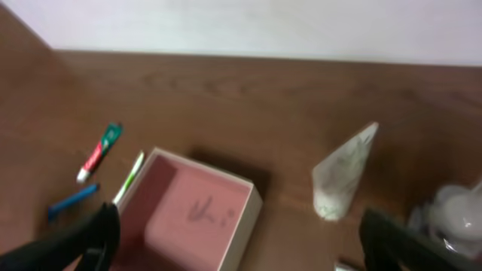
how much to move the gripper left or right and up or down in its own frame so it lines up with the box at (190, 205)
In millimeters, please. Left by 91 mm, then down by 233 mm.
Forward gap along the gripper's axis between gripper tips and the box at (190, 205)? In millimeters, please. 280 mm.
